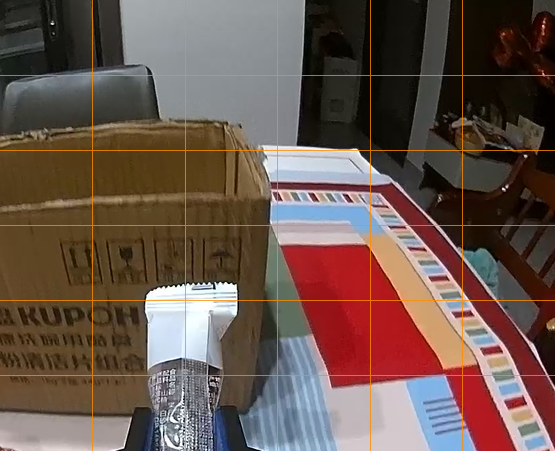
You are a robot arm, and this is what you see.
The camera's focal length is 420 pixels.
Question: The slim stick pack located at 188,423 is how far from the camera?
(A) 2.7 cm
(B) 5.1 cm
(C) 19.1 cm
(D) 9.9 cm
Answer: D

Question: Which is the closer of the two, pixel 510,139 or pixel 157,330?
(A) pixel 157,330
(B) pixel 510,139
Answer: A

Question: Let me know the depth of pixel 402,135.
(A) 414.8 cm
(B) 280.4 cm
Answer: B

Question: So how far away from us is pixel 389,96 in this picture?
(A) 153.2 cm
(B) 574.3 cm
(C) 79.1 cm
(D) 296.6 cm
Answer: D

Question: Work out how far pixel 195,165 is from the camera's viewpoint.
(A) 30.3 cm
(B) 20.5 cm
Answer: A

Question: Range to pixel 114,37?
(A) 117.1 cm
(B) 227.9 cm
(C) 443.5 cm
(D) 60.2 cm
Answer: A

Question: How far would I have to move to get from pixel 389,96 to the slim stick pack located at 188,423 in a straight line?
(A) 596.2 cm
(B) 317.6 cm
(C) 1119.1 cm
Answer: B

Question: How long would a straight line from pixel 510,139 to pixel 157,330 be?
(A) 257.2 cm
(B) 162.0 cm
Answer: A

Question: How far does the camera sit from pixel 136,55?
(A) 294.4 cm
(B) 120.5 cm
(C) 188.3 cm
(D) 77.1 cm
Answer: B

